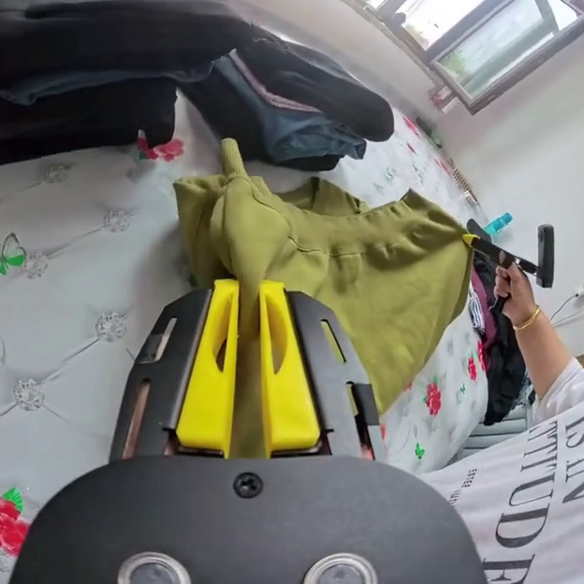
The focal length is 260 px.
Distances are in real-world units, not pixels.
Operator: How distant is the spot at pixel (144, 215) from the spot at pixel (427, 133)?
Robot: approx 2.334 metres
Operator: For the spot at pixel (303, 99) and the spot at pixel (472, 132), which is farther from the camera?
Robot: Farther: the spot at pixel (472, 132)
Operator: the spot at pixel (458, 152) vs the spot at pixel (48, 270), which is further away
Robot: That would be the spot at pixel (458, 152).
